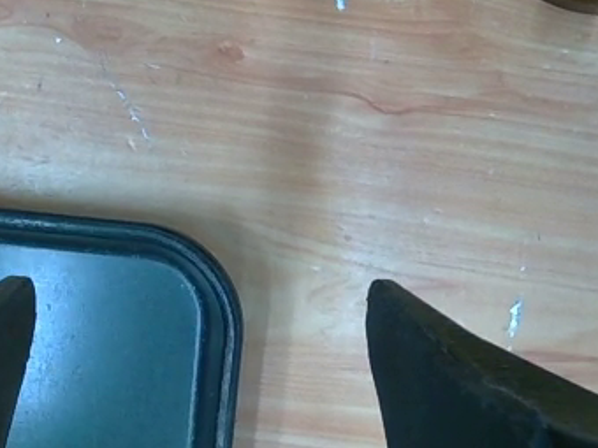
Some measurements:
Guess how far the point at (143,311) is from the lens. 255 mm
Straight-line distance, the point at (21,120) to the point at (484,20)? 172 mm
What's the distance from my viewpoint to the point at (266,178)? 253 mm
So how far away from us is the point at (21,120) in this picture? 244 mm
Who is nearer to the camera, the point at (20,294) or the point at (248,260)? the point at (20,294)
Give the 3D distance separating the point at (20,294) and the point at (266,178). 129 mm
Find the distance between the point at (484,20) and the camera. 250 mm
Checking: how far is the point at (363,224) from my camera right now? 257 mm
